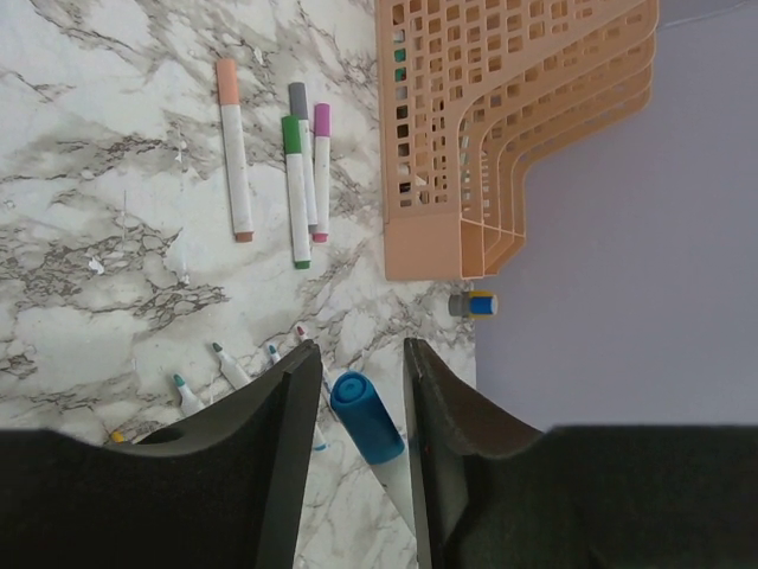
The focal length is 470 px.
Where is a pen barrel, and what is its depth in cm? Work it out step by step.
Location: (230, 112)
Edge pixels: (230, 105), (244, 232)
Apparent span = √((244 − 230)² + (232 − 105)²) = 128 px
True span ≈ 8.6 cm
Depth = focal length × true span / apparent span = 470 × 8.6 / 128 = 31.6 cm
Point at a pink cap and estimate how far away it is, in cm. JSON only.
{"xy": [322, 121], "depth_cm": 40.6}
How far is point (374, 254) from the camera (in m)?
0.500
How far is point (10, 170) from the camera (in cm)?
20.7
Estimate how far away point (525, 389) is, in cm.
79.7
